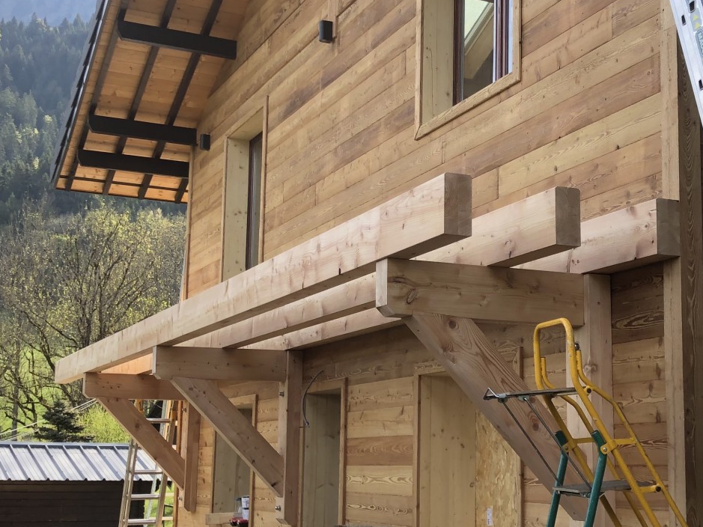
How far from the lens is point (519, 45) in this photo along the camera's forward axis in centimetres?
626

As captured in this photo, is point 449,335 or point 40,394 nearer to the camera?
point 449,335

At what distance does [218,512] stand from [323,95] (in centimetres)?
471

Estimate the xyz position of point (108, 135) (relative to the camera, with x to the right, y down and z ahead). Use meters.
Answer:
(-2.76, -1.46, 12.77)

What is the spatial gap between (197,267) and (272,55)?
3.10 metres

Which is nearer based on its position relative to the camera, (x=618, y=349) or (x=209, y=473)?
(x=618, y=349)

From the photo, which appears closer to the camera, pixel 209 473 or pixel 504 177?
pixel 504 177

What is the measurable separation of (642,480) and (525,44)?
2629mm

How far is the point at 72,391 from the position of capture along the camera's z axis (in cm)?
3410

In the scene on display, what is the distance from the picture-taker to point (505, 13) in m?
6.94

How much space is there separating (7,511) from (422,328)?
51.2ft

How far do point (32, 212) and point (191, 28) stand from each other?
46.1 metres

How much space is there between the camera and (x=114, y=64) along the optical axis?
11714mm

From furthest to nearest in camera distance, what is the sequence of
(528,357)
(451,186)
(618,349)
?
(528,357) > (618,349) > (451,186)

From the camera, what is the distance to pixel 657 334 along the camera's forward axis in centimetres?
486

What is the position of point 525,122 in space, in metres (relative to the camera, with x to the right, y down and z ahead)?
(0.98, -0.79, 6.11)

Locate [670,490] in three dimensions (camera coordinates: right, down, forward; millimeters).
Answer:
(1385, 987, 4653)

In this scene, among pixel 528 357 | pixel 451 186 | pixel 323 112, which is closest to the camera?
pixel 451 186

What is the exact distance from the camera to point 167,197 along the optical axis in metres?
15.1

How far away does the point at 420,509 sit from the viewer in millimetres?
7087

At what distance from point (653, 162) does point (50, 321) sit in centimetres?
3013

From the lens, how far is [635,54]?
17.1 feet

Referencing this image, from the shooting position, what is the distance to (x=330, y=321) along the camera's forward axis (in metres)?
7.68
